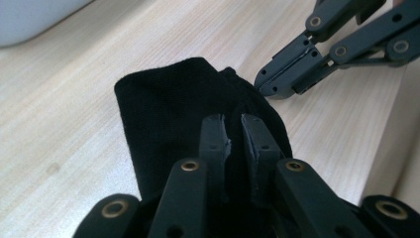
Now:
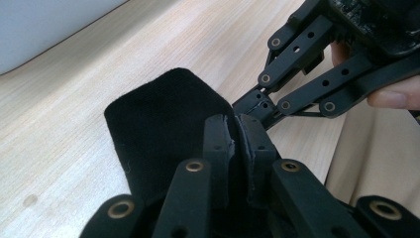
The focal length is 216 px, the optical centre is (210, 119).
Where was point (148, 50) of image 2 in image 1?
[171, 16]
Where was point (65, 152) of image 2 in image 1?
[87, 121]
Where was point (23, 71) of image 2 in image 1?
[44, 39]
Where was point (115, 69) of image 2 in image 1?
[137, 37]
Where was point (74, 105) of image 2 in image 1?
[95, 73]
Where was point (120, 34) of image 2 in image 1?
[141, 0]
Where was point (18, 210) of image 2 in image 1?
[42, 178]
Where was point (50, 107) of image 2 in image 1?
[71, 75]
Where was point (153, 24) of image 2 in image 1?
out of view
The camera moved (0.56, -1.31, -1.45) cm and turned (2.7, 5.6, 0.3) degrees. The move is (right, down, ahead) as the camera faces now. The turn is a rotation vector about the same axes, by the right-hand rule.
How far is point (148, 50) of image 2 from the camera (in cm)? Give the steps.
In image 1: (171, 16)
Lens distortion: small
Corrected for the turn = (171, 16) rotated by (-2.7, -5.6, -0.3) degrees = (149, 26)
Parallax in y = 26 - 50 = -24 px
Pixels from centre = 26 - 119 = -93 px
Depth = (focal length * move down - pixels from centre * move ahead) / parallax = (216 * (-1.31) - (-93) * (-1.45)) / (-24) = (-282.96 - 134.85) / (-24) = -417.81 / (-24) = 17.4 cm
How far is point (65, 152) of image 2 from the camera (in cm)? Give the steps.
In image 1: (87, 121)
Lens distortion: small
Corrected for the turn = (87, 121) rotated by (-2.7, -5.6, -0.3) degrees = (57, 132)
Parallax in y = 132 - 152 = -20 px
Pixels from centre = 132 - 119 = 13 px
Depth = (focal length * move down - pixels from centre * move ahead) / parallax = (216 * (-1.31) - 13 * (-1.45)) / (-20) = (-282.96 - (-18.85)) / (-20) = -264.11 / (-20) = 13.2 cm
